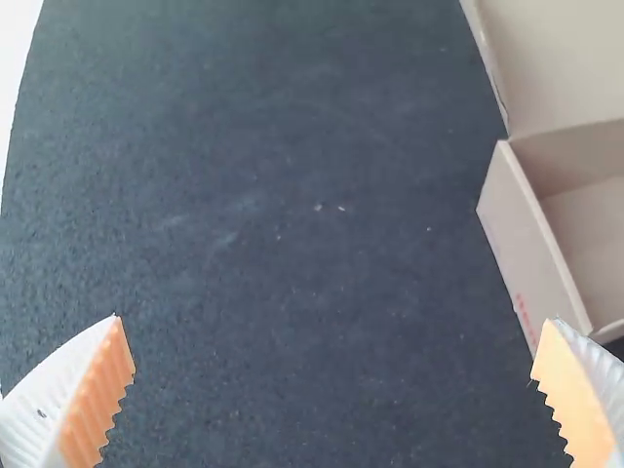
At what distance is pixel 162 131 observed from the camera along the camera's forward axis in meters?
0.426

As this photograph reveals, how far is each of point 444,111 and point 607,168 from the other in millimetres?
143

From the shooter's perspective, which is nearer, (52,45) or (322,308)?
(322,308)

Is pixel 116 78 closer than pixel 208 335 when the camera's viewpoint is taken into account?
No

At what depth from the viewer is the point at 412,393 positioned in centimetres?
32.6

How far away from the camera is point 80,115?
0.443 meters

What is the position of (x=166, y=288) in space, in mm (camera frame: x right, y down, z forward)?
(-120, 31, 364)

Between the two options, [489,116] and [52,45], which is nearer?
[489,116]

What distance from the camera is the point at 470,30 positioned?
0.461 meters

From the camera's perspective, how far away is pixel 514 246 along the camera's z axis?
1.048 feet

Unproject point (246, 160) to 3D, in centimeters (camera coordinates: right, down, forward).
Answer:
(-6.9, -6.4, 40.6)

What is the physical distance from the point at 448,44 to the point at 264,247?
0.252 metres

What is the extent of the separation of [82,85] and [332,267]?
322 millimetres

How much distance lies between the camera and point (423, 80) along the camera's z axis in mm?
434

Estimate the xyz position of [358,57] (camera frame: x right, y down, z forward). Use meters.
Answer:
(0.019, -0.164, 0.449)

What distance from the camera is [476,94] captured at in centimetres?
42.6

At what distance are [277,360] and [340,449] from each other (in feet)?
0.235

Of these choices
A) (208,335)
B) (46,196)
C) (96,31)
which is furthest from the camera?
(96,31)

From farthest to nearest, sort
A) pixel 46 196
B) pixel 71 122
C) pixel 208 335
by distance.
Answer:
pixel 71 122 → pixel 46 196 → pixel 208 335

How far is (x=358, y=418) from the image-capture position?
0.321 meters

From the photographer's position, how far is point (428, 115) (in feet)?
1.367

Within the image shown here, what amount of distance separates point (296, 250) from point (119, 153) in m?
0.183

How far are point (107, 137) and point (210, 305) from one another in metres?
0.191
